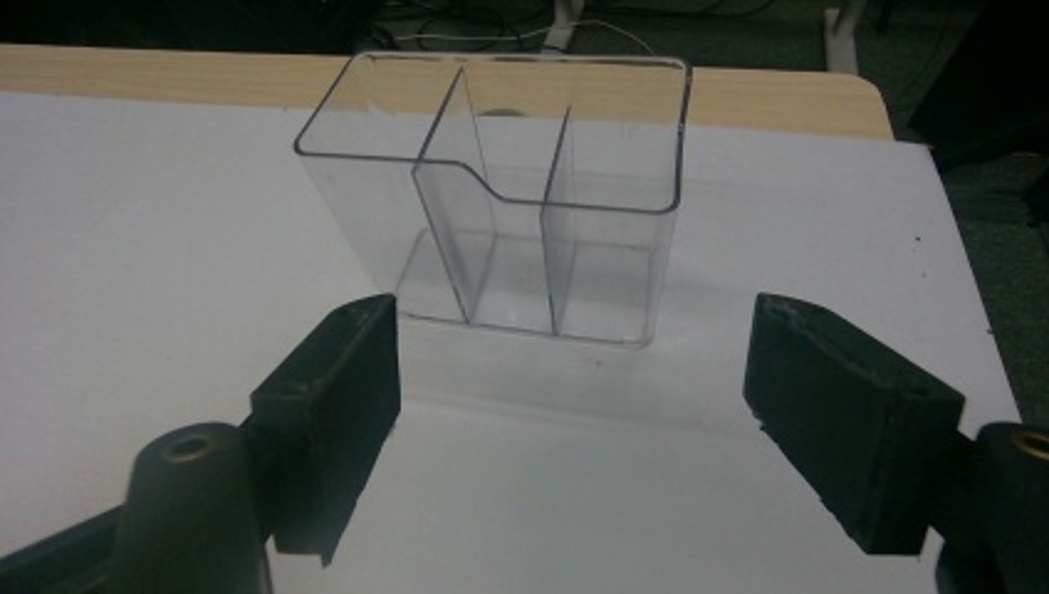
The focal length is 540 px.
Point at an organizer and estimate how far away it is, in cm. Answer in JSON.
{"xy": [496, 241], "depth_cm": 19.4}
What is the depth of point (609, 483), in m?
0.20
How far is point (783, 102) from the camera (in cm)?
35.5
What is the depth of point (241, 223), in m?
0.31
